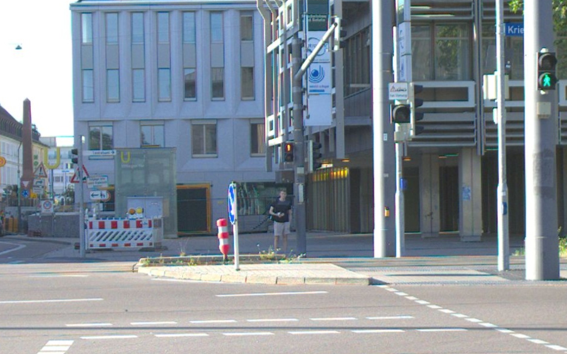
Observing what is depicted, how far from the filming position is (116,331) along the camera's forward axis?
841 inches

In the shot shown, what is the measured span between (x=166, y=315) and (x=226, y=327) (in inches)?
87.8

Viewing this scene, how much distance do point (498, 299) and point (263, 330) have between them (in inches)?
214

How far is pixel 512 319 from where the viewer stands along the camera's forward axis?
74.9ft

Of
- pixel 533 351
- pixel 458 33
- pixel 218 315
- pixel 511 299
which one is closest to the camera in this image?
pixel 533 351

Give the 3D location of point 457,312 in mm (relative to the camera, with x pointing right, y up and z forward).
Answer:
(2012, -1557, 23783)

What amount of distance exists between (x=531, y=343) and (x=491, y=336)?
3.58ft

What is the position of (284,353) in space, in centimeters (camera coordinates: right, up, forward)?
(1, -160, 1874)

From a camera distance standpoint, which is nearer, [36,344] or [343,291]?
[36,344]

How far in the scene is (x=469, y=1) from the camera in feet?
219

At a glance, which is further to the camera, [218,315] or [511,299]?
[511,299]

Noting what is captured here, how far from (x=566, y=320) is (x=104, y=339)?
17.8 ft

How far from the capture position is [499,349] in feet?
62.4

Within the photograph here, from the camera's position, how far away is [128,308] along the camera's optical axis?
81.7 feet

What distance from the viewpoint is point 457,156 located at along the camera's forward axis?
7476cm

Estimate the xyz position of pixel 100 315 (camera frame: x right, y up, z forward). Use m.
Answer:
(-2.14, -1.60, 23.99)

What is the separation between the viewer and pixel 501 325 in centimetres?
2196

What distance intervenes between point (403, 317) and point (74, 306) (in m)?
4.27

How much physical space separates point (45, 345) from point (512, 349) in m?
4.45

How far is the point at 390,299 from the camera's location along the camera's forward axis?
1013 inches

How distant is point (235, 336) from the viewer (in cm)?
2053

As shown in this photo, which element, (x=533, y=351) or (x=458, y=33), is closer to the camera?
(x=533, y=351)

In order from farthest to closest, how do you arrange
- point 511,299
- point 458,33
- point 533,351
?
point 458,33
point 511,299
point 533,351
